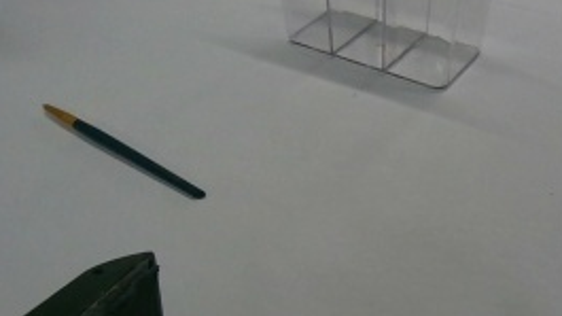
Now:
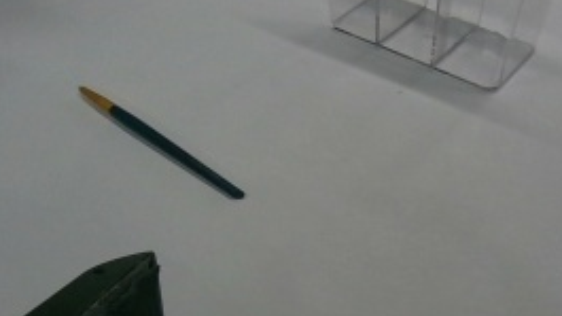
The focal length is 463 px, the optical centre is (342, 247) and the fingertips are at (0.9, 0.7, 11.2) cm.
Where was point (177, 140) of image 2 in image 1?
[140, 148]
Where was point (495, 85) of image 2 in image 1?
[444, 85]
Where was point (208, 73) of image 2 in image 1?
[170, 86]
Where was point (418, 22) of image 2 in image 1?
[371, 33]
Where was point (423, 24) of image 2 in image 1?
[375, 34]
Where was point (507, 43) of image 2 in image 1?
[452, 47]
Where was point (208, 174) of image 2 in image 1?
[171, 178]
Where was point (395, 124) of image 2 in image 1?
[351, 123]
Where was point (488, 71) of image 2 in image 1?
[437, 72]
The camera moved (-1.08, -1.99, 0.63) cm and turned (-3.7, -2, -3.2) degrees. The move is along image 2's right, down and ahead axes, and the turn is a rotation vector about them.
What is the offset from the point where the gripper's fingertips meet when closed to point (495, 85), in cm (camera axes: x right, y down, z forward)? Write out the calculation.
Match in image 1: (444, 85)
Lens distortion: small
Corrected for the turn = (444, 85) rotated by (3.7, 2, 3.2) degrees = (474, 56)
Disparity in y = 56 − 85 = -29 px
Pixels from centre = 56 − 247 = -191 px
Depth = (focal length × move down − pixels from centre × move ahead) ÷ disparity = (463 × (-1.99) − (-191) × 0.63) ÷ (-29) = (-921.37 − (-120.33)) ÷ (-29) = -801.04 ÷ (-29) = 27.6 cm
Right of the camera = (x − centre x) × depth ÷ focal length = (495 − 342) × 27.6 ÷ 463 = 9.1 cm
Down from the camera = (y − centre y) × depth ÷ focal length = (85 − 247) × 27.6 ÷ 463 = -9.7 cm
From the fingertips = (right, down, depth) − fingertips = (9.1, -9.7, 27.6) − (0.9, 0.7, 11.2) = (8.2, -10.4, 16.4) cm
Between the fingers? no
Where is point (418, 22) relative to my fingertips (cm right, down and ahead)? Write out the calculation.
Match in image 1: (371, 33)
Lens distortion: small
Corrected for the turn = (371, 33) rotated by (3.7, 2, 3.2) degrees = (402, -3)
Disparity in y = -3 − 22 = -25 px
Pixels from centre = -3 − 247 = -250 px
Depth = (focal length × move down − pixels from centre × move ahead) ÷ disparity = (463 × (-1.99) − (-250) × 0.63) ÷ (-25) = (-921.37 − (-157.5)) ÷ (-25) = -763.87 ÷ (-25) = 30.6 cm
Right of the camera ≈ 5.1 cm
Down from the camera ≈ -15.0 cm
From the fingertips = (right, down, depth) − fingertips = (5.1, -15.0, 30.6) − (0.9, 0.7, 11.2) = (4.2, -15.7, 19.4) cm
Between the fingers? no
